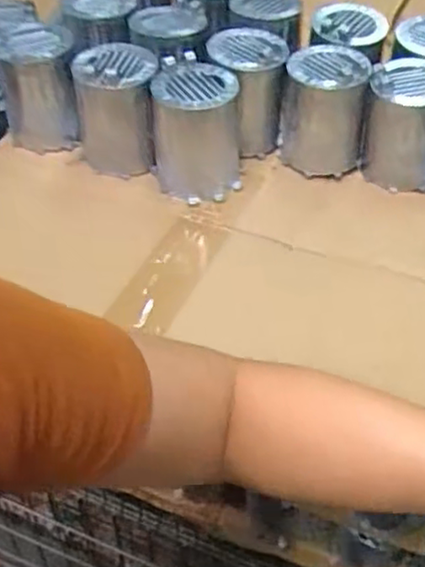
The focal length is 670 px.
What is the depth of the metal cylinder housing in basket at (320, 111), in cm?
75.3
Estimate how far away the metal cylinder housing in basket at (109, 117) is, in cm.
74.5
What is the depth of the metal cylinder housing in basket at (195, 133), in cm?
71.7
